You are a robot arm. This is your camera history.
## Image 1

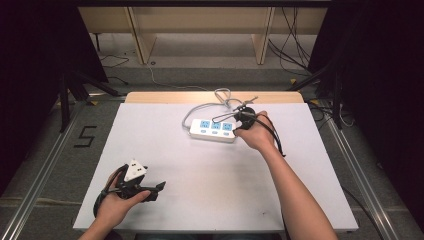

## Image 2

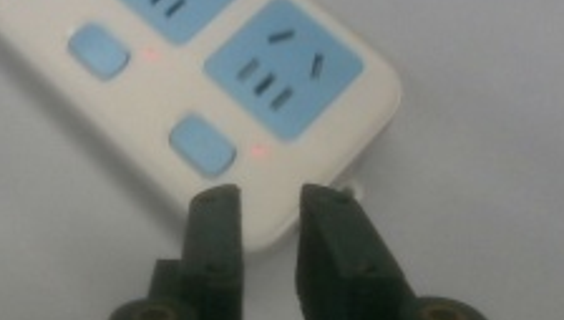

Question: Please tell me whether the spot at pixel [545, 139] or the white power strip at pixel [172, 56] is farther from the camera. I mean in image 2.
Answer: It's the spot at pixel [545, 139].

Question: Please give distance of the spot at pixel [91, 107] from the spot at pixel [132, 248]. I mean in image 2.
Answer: Approximately 4.7 cm.

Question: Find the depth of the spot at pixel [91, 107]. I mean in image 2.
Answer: Maybe 15.1 cm.

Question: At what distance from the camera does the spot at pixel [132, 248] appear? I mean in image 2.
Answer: Close to 16.8 cm.

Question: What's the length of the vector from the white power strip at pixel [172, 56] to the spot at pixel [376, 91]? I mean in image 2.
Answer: approx 5.9 cm

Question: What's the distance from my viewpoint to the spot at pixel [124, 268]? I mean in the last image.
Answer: Estimated at 16.6 cm.

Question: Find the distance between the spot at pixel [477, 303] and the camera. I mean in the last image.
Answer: The camera is 17.6 cm from the spot at pixel [477, 303].

